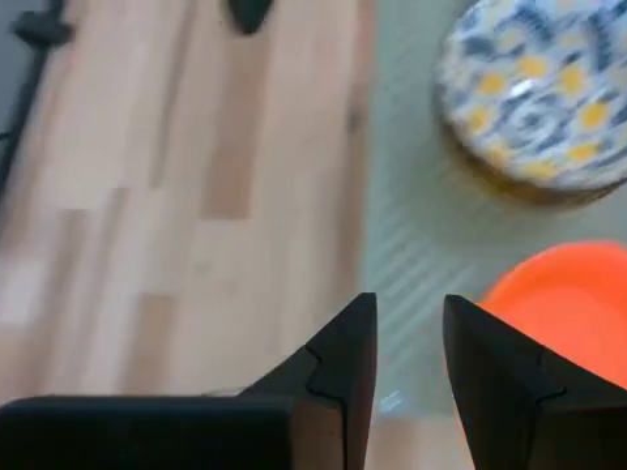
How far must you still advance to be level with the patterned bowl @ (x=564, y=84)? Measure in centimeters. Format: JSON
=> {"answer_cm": 17.2}
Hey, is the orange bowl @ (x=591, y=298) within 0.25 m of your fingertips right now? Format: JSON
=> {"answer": true}
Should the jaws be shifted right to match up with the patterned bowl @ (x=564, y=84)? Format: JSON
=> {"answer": true}
